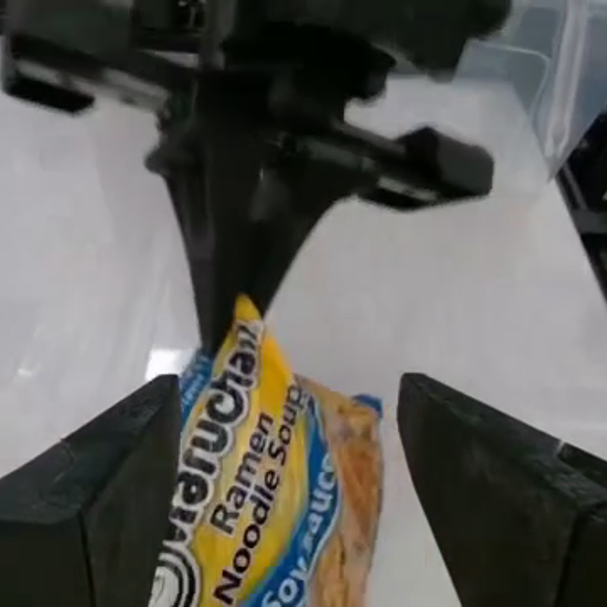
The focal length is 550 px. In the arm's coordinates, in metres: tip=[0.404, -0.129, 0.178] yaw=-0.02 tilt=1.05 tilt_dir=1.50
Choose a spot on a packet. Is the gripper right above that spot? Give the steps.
Packet: at (262, 481)
Going straight down, the gripper lands at: (256, 518)
Offset right in the image ≈ 0.002 m
Offset up in the image ≈ 0.010 m
Image right, in the arm's axes = (cos(yaw), sin(yaw)) = (cos(-0.02), sin(-0.02)) = (1.000, -0.020)
Image up, in the arm's axes = (-sin(yaw), cos(yaw)) = (0.020, 1.000)
Move = offset right · image right + offset up · image up = 0.002 · (1.000, -0.020) + 0.010 · (0.020, 1.000) = (0.002, 0.010) m
New position = tip + move = (0.404, -0.129) + (0.002, 0.010) = (0.406, -0.119) m
Distance to move = √(0.002² + 0.010²) = 0.010 m
Lined up (within 0.02 m)? 0.010 < 0.02, so yes
